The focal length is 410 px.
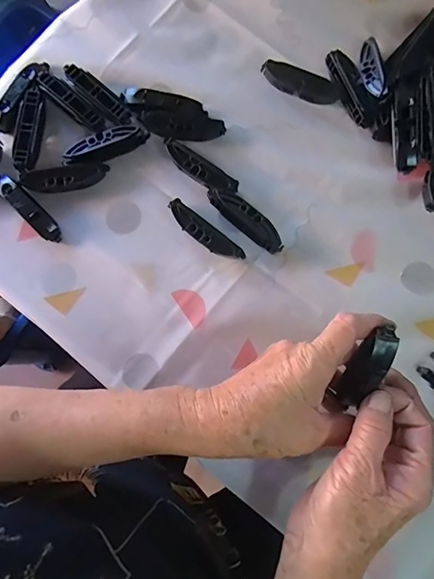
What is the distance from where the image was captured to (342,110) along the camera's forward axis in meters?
0.393

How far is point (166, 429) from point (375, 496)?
13.1 cm

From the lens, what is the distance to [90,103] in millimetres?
380

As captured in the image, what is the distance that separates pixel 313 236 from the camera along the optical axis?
1.219 feet

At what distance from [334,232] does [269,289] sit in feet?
0.263

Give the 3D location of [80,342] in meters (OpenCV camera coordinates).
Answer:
(-0.121, 0.047, 0.363)

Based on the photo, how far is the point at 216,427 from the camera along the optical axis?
259 mm

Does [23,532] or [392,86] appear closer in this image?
[23,532]

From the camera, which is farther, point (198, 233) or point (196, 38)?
point (196, 38)

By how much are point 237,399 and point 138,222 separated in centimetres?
19.4

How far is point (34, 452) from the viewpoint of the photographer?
0.873ft

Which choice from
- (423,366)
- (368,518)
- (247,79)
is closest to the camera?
(368,518)

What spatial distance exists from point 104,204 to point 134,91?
113mm

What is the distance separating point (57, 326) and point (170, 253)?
120 mm

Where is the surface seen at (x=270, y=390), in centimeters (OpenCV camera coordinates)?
(3.4, 6.5, 26.1)

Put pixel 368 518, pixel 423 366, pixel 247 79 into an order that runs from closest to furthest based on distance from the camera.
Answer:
pixel 368 518 → pixel 423 366 → pixel 247 79

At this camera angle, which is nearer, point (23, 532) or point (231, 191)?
point (23, 532)

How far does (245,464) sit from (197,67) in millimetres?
371

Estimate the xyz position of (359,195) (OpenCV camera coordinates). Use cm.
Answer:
(13.1, -8.6, 37.6)

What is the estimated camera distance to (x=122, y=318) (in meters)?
0.363

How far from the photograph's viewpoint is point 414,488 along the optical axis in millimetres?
246

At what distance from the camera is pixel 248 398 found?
26.3 cm

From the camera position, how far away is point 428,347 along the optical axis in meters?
0.351
